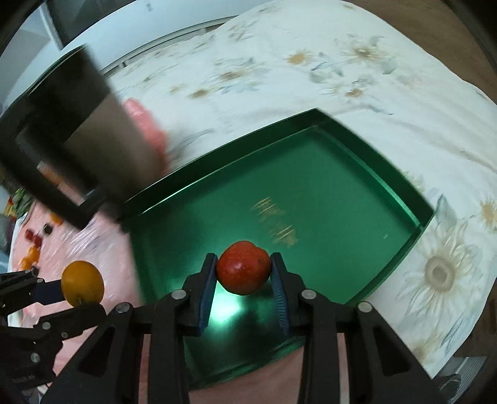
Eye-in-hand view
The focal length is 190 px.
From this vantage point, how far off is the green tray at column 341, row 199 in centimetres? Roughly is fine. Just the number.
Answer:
19
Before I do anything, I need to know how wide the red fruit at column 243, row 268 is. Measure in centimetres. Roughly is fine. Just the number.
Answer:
3
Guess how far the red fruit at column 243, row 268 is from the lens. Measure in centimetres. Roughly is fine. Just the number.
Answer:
10
